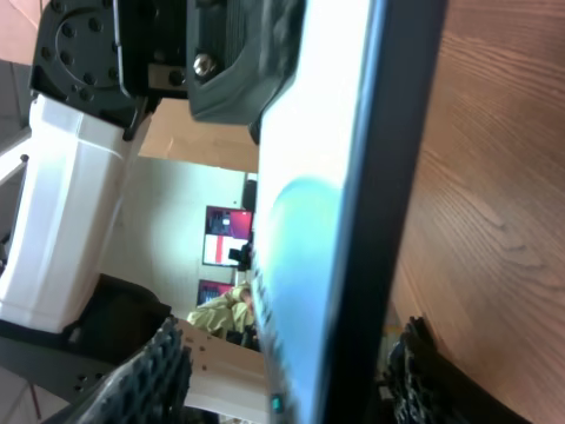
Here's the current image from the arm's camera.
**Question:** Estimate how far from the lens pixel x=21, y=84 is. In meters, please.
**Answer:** 3.439 meters or so.

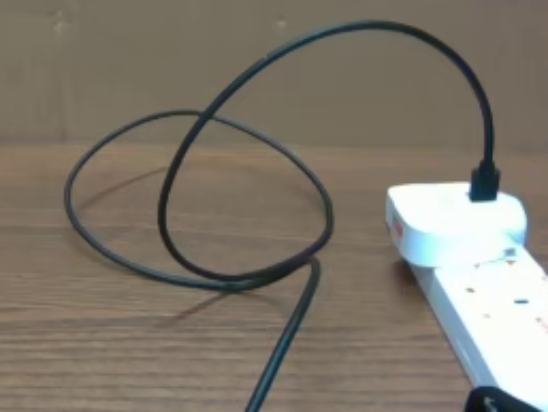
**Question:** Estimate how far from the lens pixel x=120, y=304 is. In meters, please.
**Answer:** 0.418 meters or so.

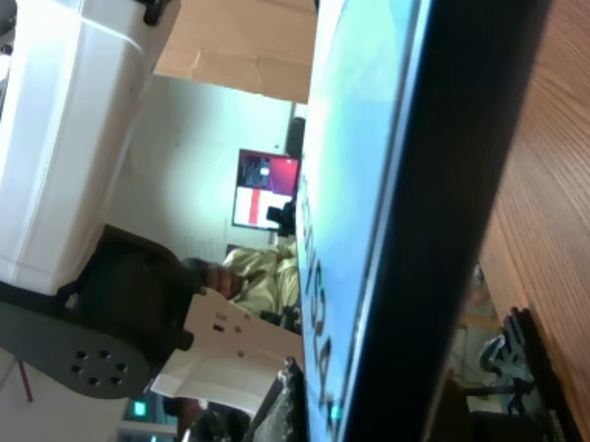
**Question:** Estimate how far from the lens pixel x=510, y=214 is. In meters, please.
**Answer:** 0.578 meters or so.

